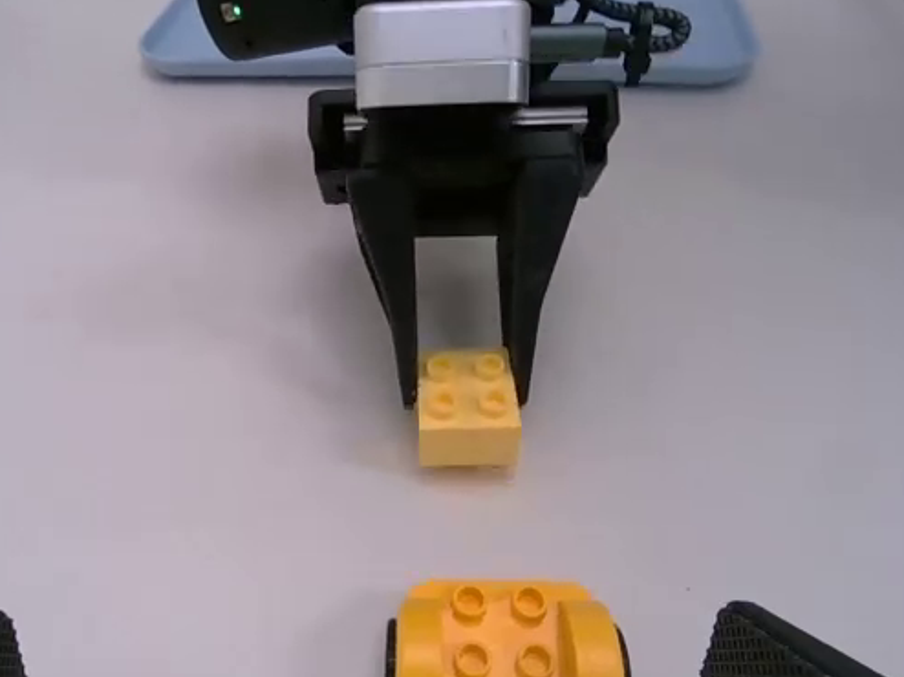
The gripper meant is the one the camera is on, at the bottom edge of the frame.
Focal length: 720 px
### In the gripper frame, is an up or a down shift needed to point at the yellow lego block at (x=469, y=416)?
Down.

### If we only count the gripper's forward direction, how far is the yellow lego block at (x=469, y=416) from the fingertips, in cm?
13.3 cm.

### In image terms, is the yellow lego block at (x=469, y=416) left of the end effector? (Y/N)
N.

